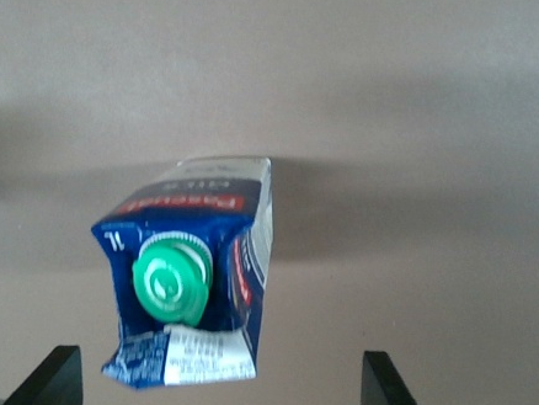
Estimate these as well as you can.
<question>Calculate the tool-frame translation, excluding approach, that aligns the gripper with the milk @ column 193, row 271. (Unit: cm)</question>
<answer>You'd move 1.2 centimetres left and 3.1 centimetres up.</answer>
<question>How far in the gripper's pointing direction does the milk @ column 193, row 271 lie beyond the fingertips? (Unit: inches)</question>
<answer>0.9 inches along the approach axis.</answer>
